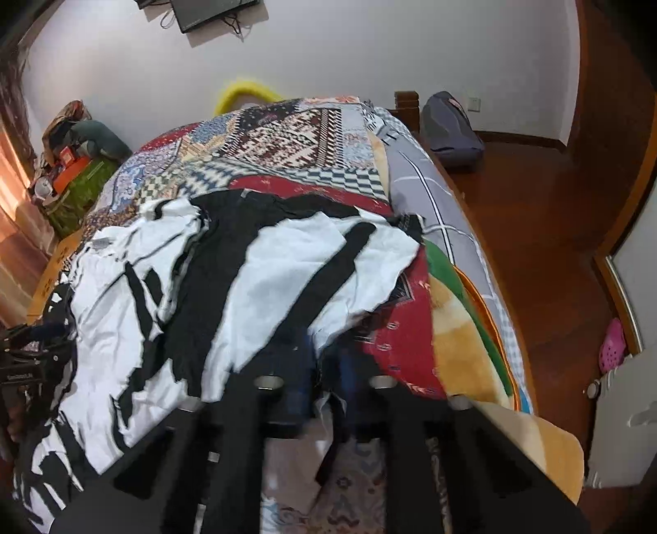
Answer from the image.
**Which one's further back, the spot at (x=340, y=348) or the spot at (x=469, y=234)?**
spot at (x=469, y=234)

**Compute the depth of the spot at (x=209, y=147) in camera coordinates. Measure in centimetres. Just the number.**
48.3

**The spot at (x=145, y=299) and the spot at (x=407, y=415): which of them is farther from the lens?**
spot at (x=145, y=299)

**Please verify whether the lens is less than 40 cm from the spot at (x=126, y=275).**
yes

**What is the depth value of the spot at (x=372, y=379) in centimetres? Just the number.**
7.9

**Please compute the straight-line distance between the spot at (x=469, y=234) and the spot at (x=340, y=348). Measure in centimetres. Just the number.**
25.5

